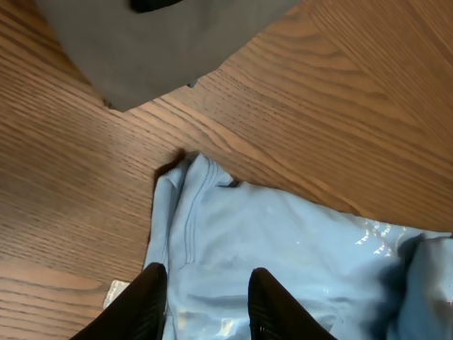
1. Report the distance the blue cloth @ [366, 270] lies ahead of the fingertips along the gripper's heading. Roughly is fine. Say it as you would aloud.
twenty-one centimetres
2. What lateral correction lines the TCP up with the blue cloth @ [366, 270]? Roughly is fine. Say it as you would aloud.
right twenty centimetres
